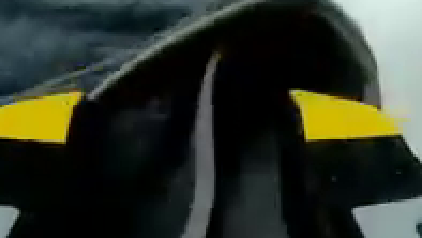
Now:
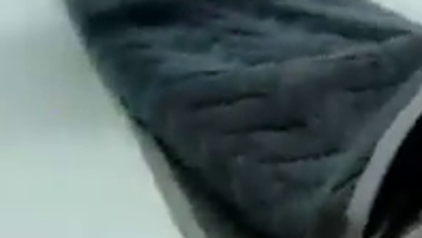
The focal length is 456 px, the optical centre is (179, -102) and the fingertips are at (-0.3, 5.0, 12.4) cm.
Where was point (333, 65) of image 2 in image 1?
[79, 83]
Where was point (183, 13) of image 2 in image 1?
out of view
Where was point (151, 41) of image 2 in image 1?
out of view
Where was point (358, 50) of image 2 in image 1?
[121, 55]
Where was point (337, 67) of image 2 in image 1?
[83, 84]
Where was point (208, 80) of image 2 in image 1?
out of view
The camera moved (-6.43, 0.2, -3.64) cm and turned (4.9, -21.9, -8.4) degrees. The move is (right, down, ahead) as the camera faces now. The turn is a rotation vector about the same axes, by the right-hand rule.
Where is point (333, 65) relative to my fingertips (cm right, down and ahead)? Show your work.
In image 1: (79, 83)
Lens distortion: too large to triangulate
Depth ~ 18.7 cm
Right of the camera ~ 6.9 cm
Down from the camera ~ 7.5 cm
From the fingertips = (right, down, depth) - fingertips = (6.9, 7.5, 18.7) - (-0.3, 5.0, 12.4) = (7.2, 2.5, 6.3) cm
Would the fingertips close on that exact spot? no
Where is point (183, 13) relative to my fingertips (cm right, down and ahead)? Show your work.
In image 1: out of view, so can't triangulate
Depth ~ 26.7 cm
Right of the camera ~ 0.2 cm
Down from the camera ~ 6.9 cm
From the fingertips = (right, down, depth) - fingertips = (0.2, 6.9, 26.7) - (-0.3, 5.0, 12.4) = (0.5, 1.9, 14.3) cm
Would the fingertips close on that exact spot? no
